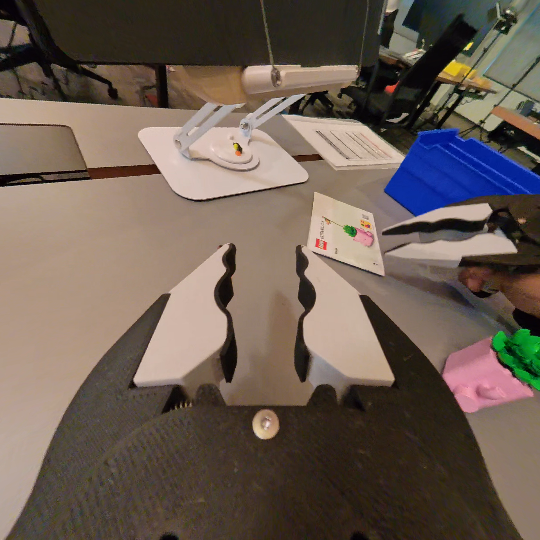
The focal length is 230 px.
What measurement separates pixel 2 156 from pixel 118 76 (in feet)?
7.801

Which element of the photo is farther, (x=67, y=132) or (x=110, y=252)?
(x=67, y=132)

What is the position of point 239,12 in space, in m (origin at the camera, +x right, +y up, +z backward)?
(-0.019, 0.164, -0.144)

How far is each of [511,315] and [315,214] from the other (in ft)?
1.013

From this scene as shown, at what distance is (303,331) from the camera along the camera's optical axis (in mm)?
78

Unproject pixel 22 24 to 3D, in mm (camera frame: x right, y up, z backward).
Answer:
(-1314, 1304, -1204)

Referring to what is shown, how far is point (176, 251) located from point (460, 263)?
0.900 ft

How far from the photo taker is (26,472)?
11.8cm

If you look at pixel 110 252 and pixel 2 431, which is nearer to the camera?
pixel 2 431

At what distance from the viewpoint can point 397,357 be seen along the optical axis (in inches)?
2.72

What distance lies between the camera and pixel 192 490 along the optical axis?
0.135 ft

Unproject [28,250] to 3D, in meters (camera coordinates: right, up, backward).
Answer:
(-0.197, 0.016, -0.185)

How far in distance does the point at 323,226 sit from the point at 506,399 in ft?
0.781

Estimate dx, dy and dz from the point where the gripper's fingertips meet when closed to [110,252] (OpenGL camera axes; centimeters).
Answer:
(-14.3, 0.1, -5.1)

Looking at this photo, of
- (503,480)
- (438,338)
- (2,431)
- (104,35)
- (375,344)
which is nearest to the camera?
(375,344)

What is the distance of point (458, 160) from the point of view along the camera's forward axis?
33.0cm

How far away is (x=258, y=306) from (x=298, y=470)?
171 mm

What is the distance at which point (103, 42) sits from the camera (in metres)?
0.098

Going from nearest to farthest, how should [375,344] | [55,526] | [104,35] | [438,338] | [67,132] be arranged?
[55,526] < [375,344] < [104,35] < [438,338] < [67,132]

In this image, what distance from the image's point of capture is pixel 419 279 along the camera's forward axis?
1.005 feet

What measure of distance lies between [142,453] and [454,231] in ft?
1.054

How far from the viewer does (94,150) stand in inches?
10.86

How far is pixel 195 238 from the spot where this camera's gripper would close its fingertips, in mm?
121

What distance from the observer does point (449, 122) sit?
4.501 m

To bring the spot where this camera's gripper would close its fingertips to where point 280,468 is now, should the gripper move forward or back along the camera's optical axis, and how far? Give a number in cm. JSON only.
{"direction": "back", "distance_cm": 10.9}

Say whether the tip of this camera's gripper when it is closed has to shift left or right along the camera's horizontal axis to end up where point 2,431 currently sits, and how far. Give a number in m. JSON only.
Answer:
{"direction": "left", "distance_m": 0.147}

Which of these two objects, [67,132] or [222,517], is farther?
[67,132]
